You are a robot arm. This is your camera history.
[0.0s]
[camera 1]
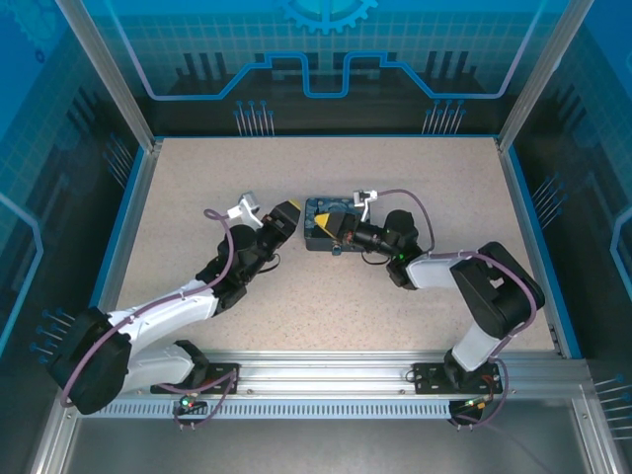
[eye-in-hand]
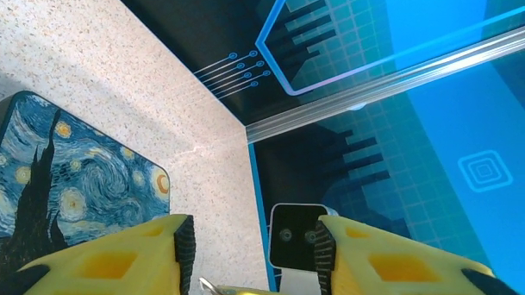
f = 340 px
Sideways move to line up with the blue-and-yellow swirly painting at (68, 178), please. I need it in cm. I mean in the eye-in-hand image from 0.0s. In the left-right direction, the blue-and-yellow swirly painting at (68, 178) is displaced from the claw by 13.2 centimetres left.
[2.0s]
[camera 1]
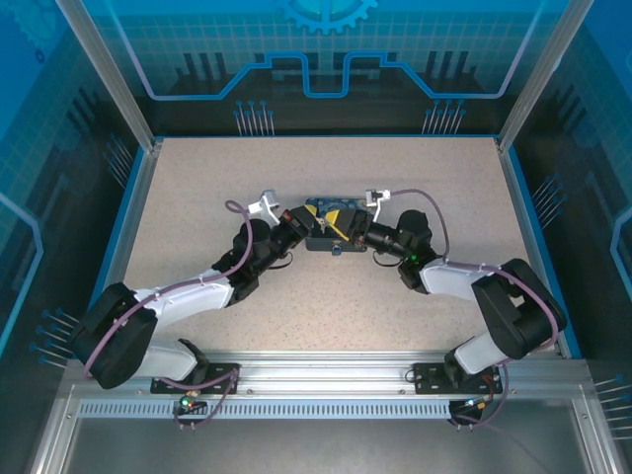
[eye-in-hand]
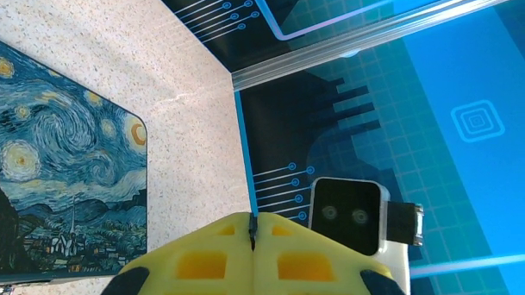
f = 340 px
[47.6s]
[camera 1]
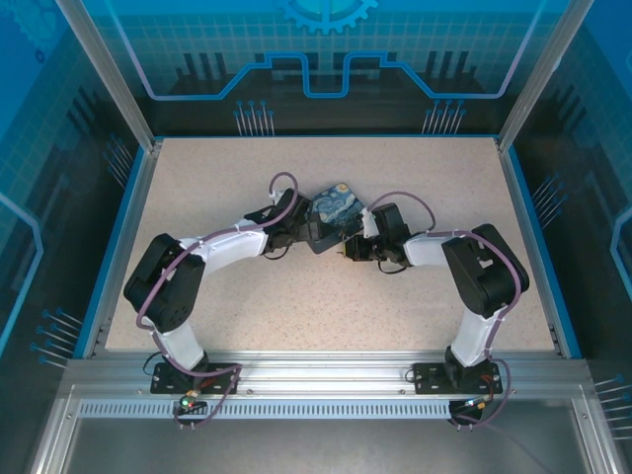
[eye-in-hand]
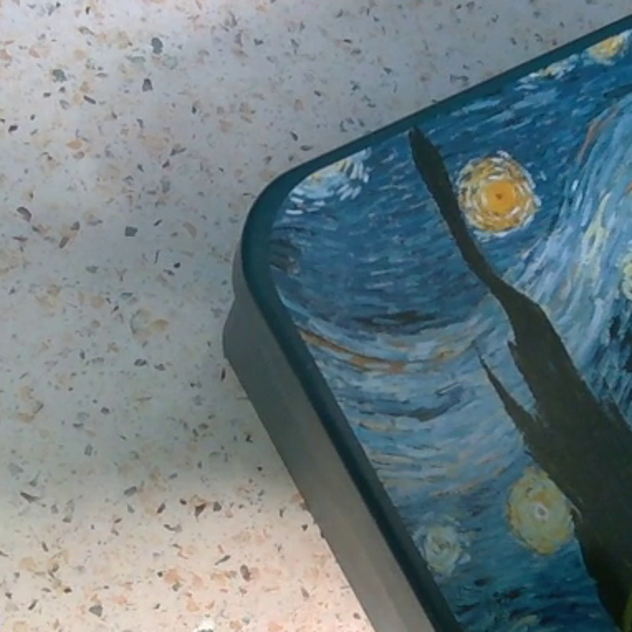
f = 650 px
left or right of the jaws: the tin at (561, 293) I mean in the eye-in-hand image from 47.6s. To center on the tin at (561, 293), the arm must translate right.
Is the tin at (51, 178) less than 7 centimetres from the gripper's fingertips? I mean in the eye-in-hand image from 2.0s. No.
